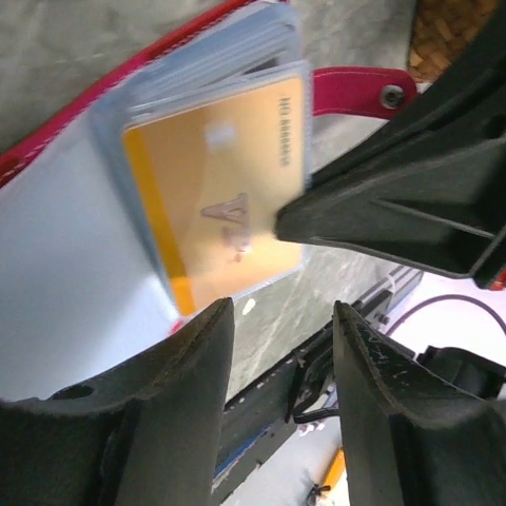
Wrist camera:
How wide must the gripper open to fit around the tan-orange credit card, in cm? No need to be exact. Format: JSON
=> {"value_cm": 5}
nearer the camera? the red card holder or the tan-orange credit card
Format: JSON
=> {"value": "tan-orange credit card"}
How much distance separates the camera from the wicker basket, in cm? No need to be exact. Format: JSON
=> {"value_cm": 24}
